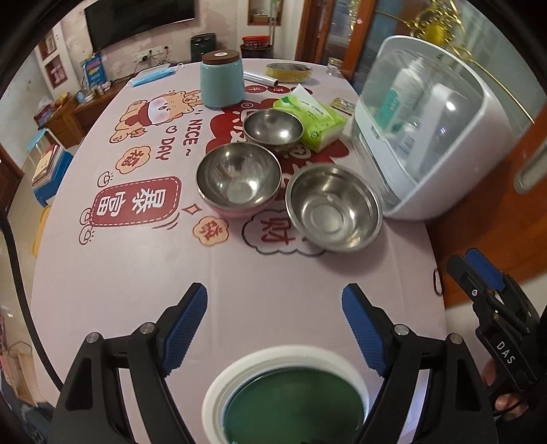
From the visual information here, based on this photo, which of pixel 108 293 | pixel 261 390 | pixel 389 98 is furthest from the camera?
pixel 389 98

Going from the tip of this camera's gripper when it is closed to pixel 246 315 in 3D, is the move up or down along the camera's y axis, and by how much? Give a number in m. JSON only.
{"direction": "down", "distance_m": 0.077}

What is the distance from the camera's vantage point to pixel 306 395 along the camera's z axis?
194 millimetres

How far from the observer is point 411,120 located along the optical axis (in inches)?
9.51

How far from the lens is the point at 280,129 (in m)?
0.367

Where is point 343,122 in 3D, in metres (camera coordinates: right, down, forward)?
(0.147, -0.225, 0.375)

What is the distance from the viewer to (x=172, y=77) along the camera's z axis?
1.775ft

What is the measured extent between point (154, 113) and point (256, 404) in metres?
0.653

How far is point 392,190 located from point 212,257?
29.5 cm

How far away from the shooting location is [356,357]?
0.244 metres

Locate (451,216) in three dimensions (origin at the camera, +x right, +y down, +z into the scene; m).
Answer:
(0.356, -0.028, 0.303)

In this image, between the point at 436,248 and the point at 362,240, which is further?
the point at 436,248

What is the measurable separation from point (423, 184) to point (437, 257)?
0.682 feet

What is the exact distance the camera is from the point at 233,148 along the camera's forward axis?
0.989 feet

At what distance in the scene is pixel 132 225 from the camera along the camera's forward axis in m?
0.300

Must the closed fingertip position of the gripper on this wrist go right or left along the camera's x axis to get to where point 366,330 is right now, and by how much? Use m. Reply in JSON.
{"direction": "right", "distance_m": 0.042}

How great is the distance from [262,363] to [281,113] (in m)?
0.417

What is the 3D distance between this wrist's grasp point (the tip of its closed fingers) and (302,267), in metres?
0.175

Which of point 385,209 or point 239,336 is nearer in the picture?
point 239,336

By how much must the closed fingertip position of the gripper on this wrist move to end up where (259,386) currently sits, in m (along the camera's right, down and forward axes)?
(-0.015, 0.151, 0.071)

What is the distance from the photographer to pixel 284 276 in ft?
0.952

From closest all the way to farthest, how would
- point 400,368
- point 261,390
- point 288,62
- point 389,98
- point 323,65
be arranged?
1. point 400,368
2. point 261,390
3. point 389,98
4. point 288,62
5. point 323,65

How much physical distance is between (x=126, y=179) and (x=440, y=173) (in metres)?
0.532

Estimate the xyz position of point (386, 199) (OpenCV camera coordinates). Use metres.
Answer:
(0.195, -0.053, 0.317)

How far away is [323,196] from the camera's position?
1.097 feet

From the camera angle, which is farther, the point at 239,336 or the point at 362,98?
the point at 362,98

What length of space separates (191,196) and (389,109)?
39.0 cm
